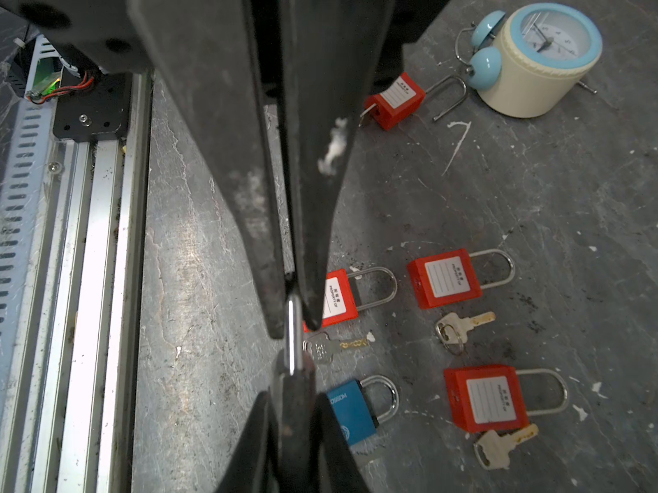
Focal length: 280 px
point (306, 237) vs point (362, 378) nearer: point (306, 237)
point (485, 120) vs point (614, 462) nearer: point (614, 462)
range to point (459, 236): 27.6 cm
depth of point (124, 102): 26.3 cm
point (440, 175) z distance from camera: 29.0 cm
